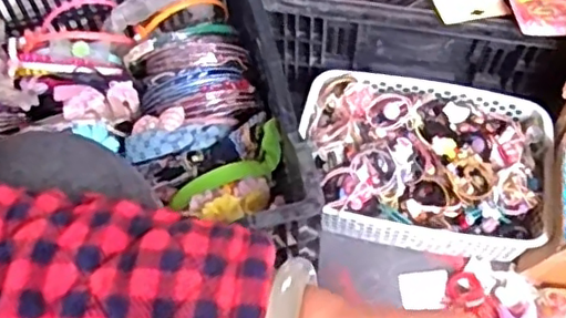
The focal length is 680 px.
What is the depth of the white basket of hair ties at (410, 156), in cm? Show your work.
Edges: (298, 128), (551, 162)
Physical span ≈ 30.5 cm
Span in pixels = √((551 − 298)² + (162 − 128)²) = 255 px
Distance = focal length × physical span / span in pixels = 680 × 30.5 / 255 = 81.3 cm
